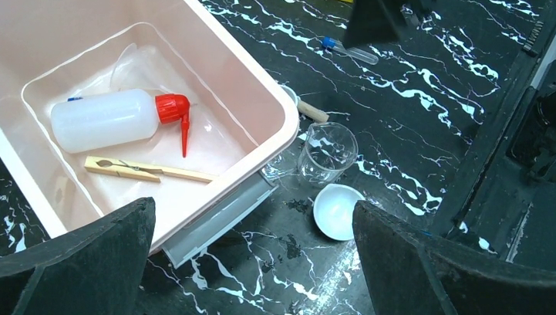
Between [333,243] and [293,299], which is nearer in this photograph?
[293,299]

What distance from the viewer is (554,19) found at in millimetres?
579

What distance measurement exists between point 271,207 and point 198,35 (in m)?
0.208

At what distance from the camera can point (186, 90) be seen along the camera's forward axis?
43.5 centimetres

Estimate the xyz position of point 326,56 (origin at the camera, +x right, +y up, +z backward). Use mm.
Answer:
(70, 146, -492)

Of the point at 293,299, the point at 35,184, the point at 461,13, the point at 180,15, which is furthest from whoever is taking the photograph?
the point at 461,13

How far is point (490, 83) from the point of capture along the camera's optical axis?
20.03 inches

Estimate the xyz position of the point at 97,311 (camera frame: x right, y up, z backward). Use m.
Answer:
(-0.053, -0.045, -0.092)

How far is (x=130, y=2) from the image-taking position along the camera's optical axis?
0.395m

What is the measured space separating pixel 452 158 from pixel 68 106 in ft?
1.563

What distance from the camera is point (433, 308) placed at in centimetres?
8.3

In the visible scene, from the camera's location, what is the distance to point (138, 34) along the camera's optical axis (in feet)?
1.416

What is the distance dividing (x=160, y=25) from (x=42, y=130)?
0.183m

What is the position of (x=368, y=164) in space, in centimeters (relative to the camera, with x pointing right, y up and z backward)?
(11.6, -0.9, -43.7)

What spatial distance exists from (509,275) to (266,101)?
0.254 meters

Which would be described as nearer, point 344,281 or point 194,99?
point 344,281

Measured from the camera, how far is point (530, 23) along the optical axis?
564 millimetres

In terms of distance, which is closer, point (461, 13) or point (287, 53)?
point (287, 53)

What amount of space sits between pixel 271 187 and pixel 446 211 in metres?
0.265

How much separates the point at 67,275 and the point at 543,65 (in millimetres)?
670

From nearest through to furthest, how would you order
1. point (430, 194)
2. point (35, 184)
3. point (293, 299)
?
point (35, 184), point (293, 299), point (430, 194)

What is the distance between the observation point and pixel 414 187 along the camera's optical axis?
0.432m

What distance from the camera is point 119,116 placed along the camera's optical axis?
0.366 metres
